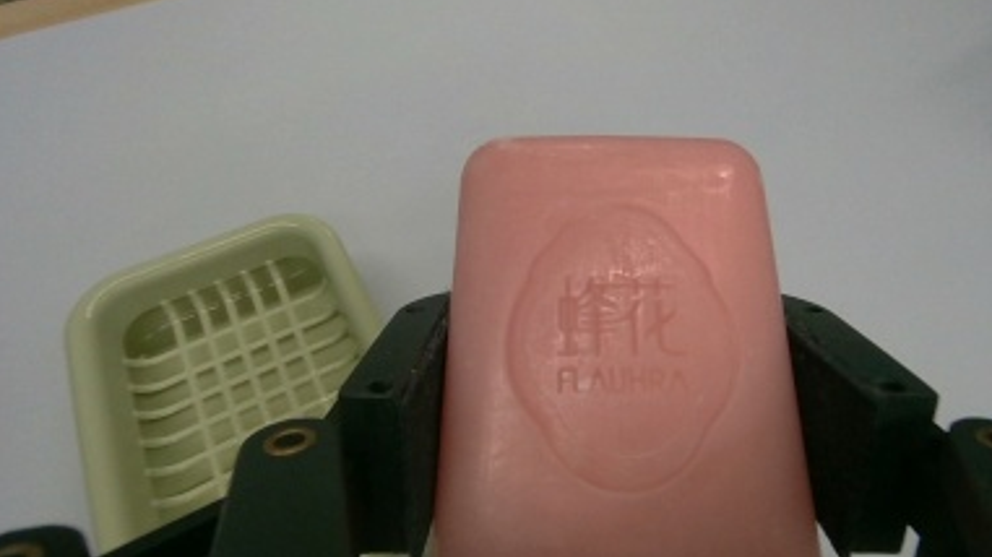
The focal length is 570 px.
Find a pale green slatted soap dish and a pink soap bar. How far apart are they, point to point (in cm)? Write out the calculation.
Pale green slatted soap dish: pixel (222, 334), depth ≈ 18.7 cm
Pink soap bar: pixel (626, 498), depth ≈ 7.3 cm
Difference in the image plane ≈ 11.9 cm
Depth difference = 18.7 - 7.3 = 11.4 cm
Distance = √(difference in the image plane² + depth difference²) = √(11.9² + 11.4²) = 16.5 cm
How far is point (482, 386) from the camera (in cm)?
7.9
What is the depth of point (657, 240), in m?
0.08
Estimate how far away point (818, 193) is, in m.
0.25
